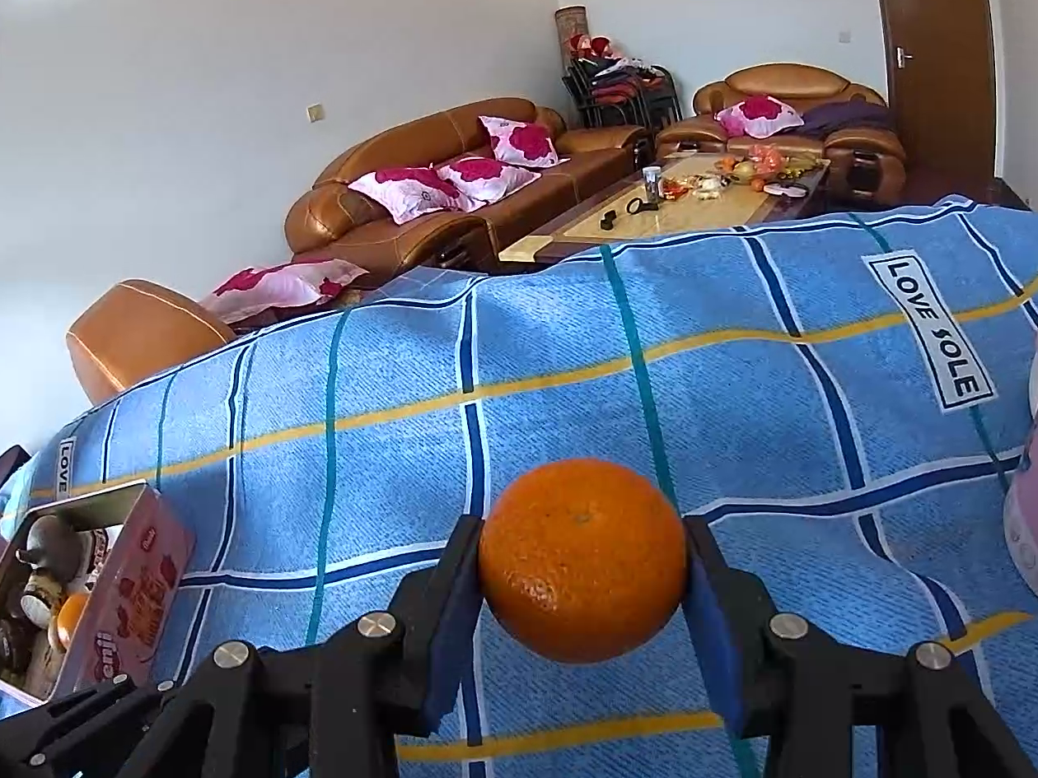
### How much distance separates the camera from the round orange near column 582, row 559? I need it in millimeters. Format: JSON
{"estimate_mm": 94}

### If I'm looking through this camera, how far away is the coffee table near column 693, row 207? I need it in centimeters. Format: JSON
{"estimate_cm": 146.4}

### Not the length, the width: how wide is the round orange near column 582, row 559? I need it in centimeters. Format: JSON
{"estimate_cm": 4.4}

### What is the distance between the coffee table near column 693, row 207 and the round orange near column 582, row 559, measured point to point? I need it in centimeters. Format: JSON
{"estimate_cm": 154.6}

